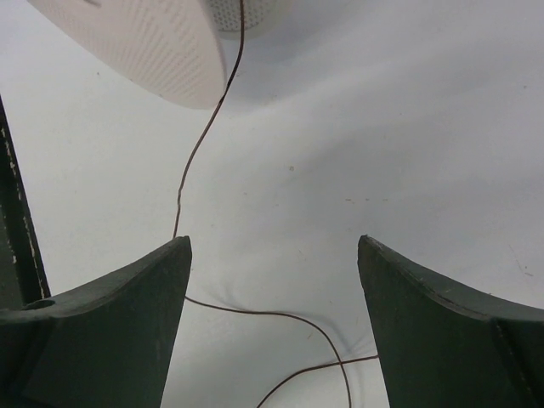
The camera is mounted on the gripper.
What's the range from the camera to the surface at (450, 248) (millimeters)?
278
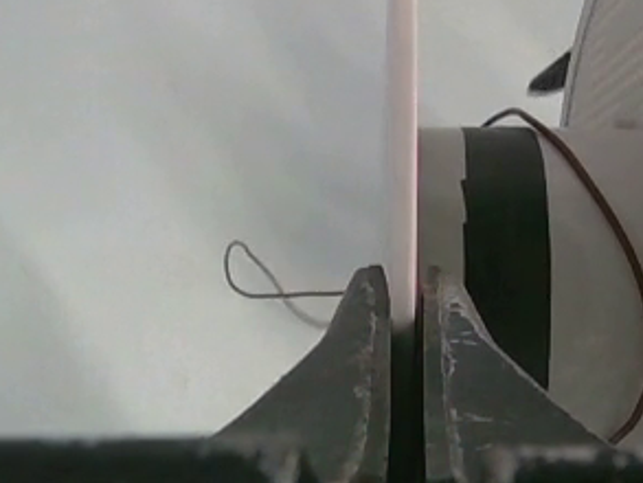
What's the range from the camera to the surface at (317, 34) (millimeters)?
661
